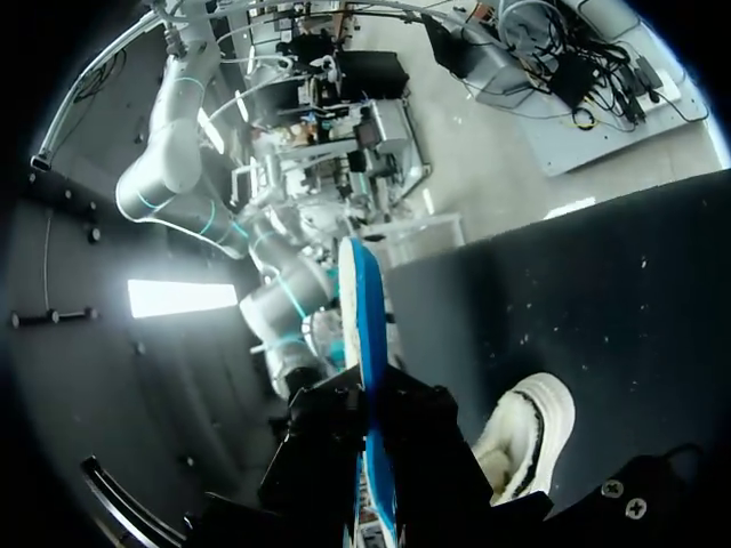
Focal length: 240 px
does point x=508, y=187 exceed 500 millimetres in distance from the camera
Yes
How far from point x=416, y=296 is point x=501, y=227?
900 millimetres
Camera distance of point x=471, y=151?
1153 millimetres
quick q: point x=201, y=389 farther from cam than point x=218, y=395?
No
Work out how far point x=416, y=296 is from the camera's viewpoint.
512 millimetres
distance from camera to point x=352, y=184?
3145 millimetres
Guess how far point x=501, y=227 is from the lens.
1120 millimetres
